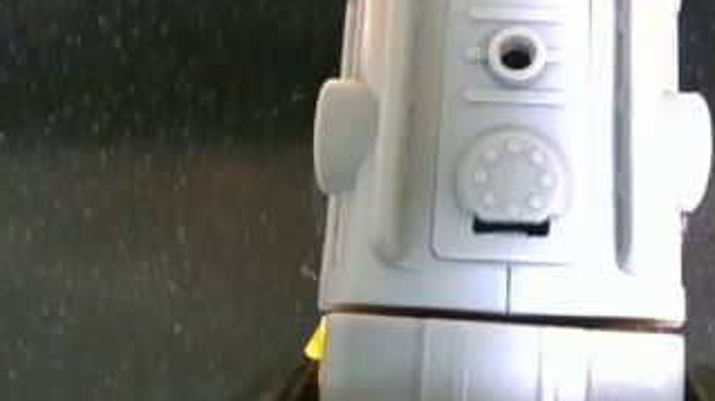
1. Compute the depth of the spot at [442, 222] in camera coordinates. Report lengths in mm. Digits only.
82
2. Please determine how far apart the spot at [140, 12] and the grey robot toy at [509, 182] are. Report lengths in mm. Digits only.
225
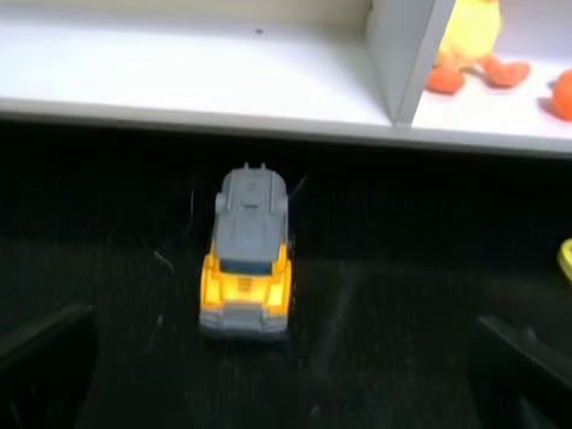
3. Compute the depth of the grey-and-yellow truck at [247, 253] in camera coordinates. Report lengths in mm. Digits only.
230
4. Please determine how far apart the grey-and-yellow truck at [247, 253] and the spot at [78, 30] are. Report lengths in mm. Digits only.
302
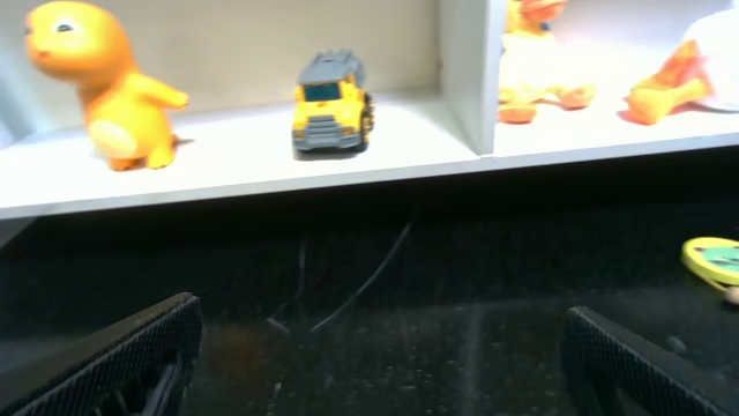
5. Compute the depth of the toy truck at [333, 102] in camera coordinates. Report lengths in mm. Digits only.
293
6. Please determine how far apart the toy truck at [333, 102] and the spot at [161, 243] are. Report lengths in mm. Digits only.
255
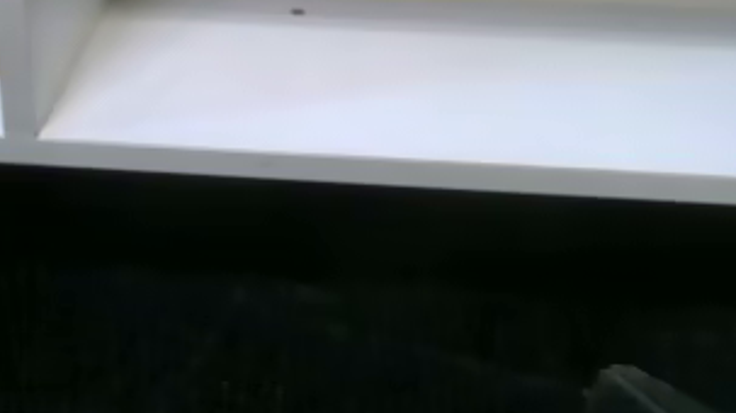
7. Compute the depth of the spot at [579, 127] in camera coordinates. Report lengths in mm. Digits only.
351
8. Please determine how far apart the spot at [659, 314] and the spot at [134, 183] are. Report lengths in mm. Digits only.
263
